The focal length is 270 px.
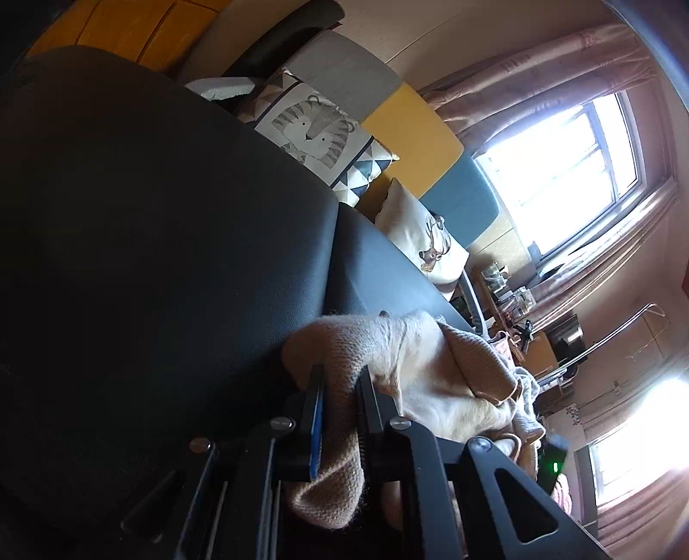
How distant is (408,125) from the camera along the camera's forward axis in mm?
815

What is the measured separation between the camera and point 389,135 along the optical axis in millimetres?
826

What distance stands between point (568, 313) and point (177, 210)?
2.781 meters

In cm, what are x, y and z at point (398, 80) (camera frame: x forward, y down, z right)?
(72.2, -82.2, 22.2)

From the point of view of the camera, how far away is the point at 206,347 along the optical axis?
6.47 inches

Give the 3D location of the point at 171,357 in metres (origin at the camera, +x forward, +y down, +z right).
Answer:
(0.143, 0.036, -0.107)

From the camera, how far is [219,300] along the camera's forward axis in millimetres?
192

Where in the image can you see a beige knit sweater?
(431, 366)

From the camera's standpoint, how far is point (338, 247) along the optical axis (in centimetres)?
37.5

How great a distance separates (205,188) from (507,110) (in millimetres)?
1243

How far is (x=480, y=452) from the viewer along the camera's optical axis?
0.209 feet

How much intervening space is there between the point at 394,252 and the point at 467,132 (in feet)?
2.881

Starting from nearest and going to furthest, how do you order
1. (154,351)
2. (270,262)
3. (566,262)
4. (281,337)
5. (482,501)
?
(482,501), (154,351), (281,337), (270,262), (566,262)

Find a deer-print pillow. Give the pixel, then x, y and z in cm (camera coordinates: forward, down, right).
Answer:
(426, 241), at (93.2, -21.7, 32.3)

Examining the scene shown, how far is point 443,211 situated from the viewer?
1029 mm

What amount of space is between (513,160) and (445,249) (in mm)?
783

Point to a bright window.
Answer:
[560, 172]

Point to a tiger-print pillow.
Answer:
[315, 129]

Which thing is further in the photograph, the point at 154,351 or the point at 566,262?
the point at 566,262

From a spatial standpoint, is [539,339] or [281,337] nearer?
[281,337]

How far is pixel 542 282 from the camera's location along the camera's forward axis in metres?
1.523
